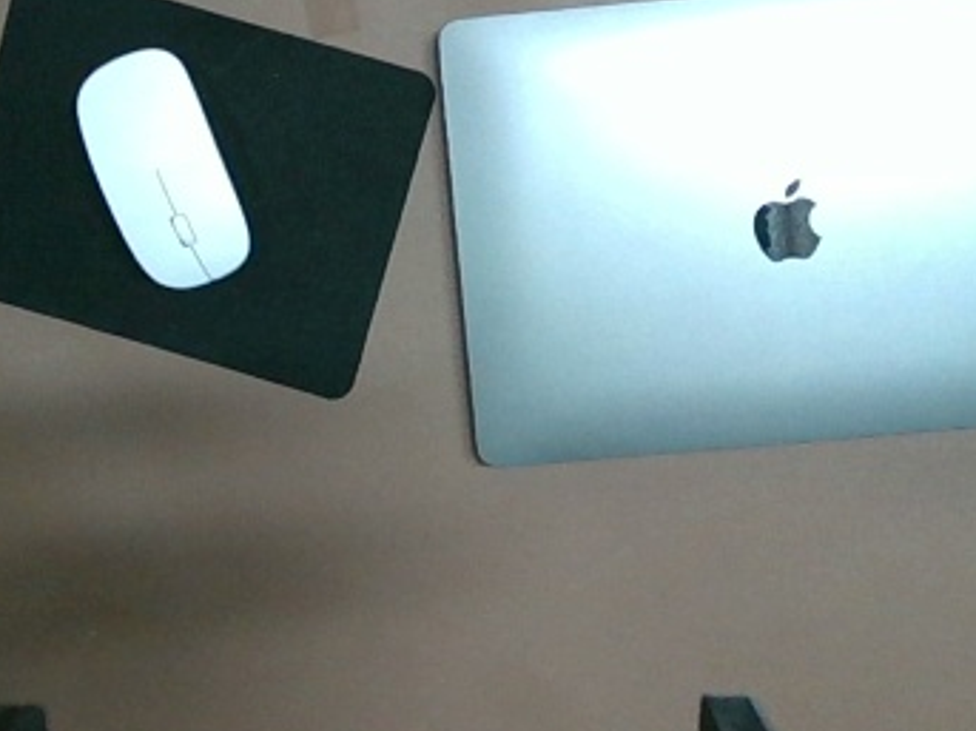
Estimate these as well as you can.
width (the white mouse) (centimeters) = 5.6
the white mouse max extent (centimeters) = 11.1
distance from the silver-grey laptop at (798, 211) to the white mouse at (146, 137) (centimeters) = 30.2
the silver-grey laptop camera range (centimeters) = 51.1
